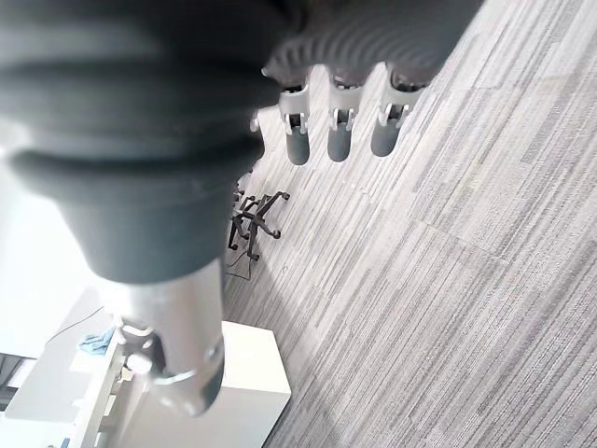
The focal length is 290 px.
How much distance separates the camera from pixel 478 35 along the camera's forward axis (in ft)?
3.45

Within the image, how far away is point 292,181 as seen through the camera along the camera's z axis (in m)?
1.79

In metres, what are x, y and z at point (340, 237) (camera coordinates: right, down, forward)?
(0.250, -0.003, 1.323)

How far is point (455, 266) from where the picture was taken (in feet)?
2.93

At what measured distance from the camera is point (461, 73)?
1.07 meters

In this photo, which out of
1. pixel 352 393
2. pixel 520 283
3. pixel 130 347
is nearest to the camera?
pixel 130 347

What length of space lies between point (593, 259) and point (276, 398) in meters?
1.08

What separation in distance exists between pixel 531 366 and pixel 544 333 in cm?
8.4

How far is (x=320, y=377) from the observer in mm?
1186

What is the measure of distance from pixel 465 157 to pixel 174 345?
1.10m

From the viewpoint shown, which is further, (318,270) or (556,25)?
(318,270)

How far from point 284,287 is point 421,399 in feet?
2.67

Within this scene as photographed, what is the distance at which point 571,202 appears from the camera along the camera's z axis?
71.7 centimetres

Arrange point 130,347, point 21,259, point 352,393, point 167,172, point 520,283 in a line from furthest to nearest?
point 21,259
point 352,393
point 520,283
point 130,347
point 167,172

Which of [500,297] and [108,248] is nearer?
[108,248]

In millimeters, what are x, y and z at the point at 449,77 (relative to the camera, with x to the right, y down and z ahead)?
(617, -601, 1107)

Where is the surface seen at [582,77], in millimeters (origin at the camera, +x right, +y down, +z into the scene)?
(785, -422, 757)

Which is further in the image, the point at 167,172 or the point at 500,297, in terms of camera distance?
the point at 500,297

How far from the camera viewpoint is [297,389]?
1266mm

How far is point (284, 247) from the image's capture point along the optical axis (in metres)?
1.66

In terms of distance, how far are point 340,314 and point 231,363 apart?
1.591 feet

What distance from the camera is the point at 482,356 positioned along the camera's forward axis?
0.78 meters

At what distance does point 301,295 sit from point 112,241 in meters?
1.38
